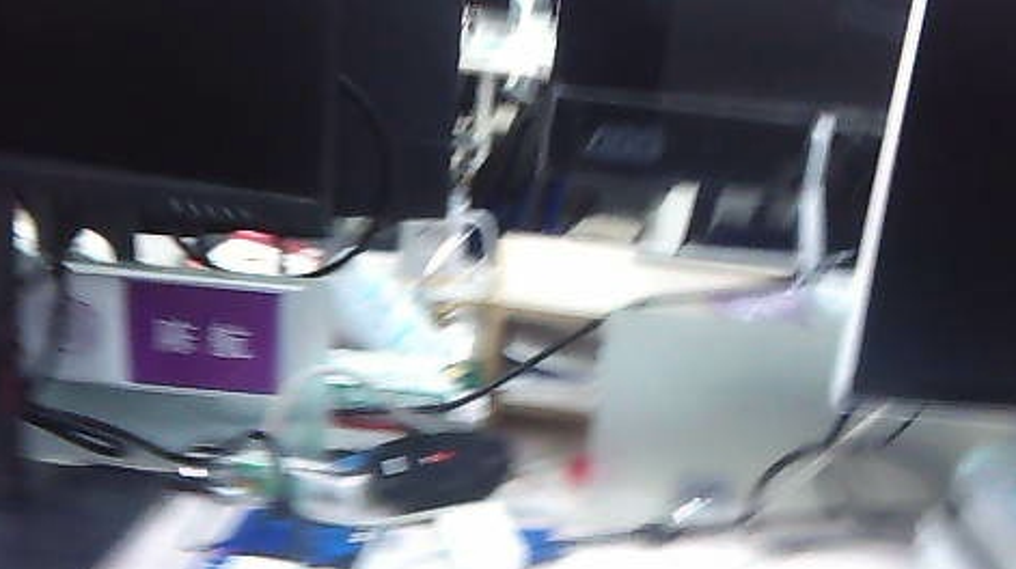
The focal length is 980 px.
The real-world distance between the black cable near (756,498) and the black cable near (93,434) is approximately 0.48 m.
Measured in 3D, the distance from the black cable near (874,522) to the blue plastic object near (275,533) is 0.43 m.
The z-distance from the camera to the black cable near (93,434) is 0.71 m.
